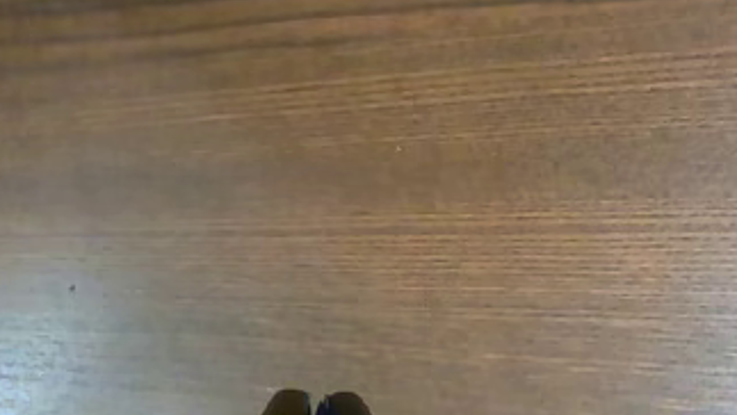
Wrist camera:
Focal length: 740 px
### From the camera's viewpoint, is the surface at (719, 240) closer in than the surface at (190, 258)? Answer yes or no.
yes

### Could you work out the distance between the surface at (190, 258) and the surface at (731, 293) (mm)?
192

### Depth reading at the surface at (592, 249) (mm)?
249

### For this image, determine the depth of the surface at (519, 368). I need it in mm.
264

### Find the distance between the surface at (434, 167) and the camera. I need it in mm.
257

### 400 mm — is the surface at (731, 293) closer than that to the camera? Answer yes or no.
yes

### Between the surface at (434, 167) and the surface at (519, 368), how far is it (mm)?
76

### How far from the camera would you say the surface at (256, 92) is (mm)?
269

